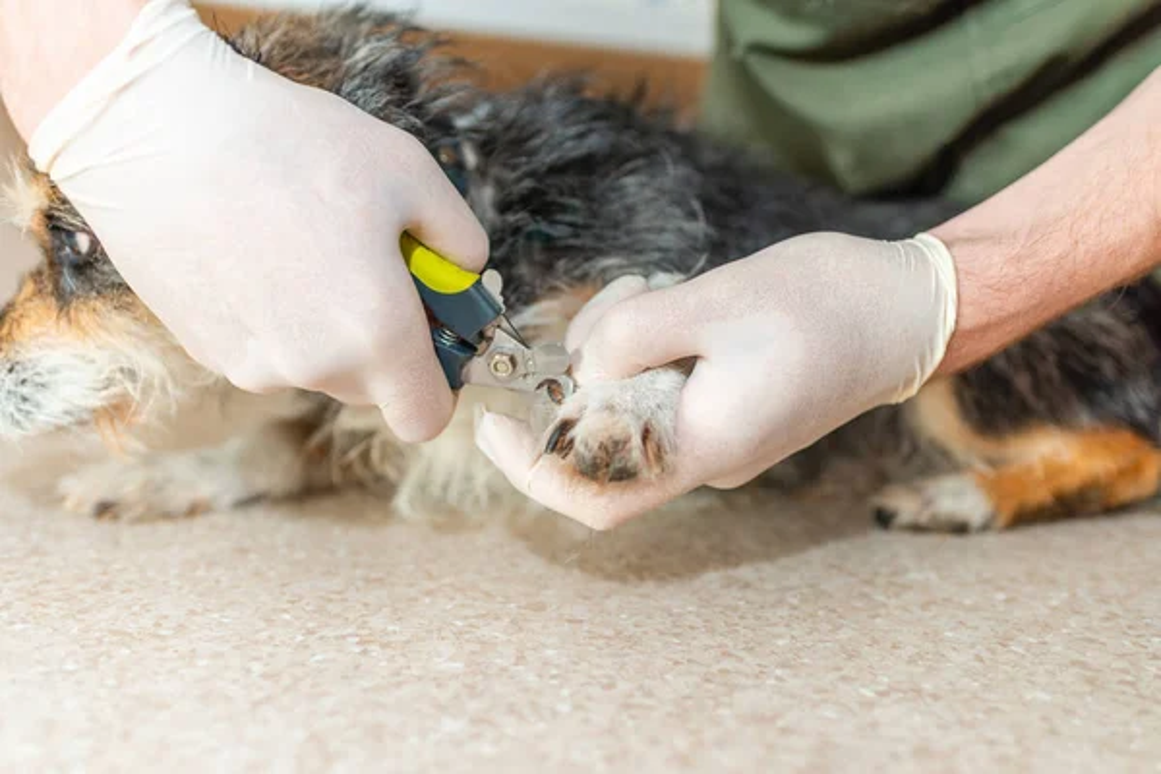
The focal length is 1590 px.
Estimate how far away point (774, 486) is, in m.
0.851
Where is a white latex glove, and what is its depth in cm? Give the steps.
Pixel: (751, 362)
Endpoints: (500, 467), (952, 273)
Size in pixels = sqrt((952 - 500)**2 + (467 - 273)**2) = 492 px
Real size ~ 18.5 cm
Distance from the camera = focal length * real size / size in pixels = 1590 * 18.5 / 492 = 59.8 cm
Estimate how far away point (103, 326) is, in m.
0.661
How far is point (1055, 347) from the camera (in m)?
0.815
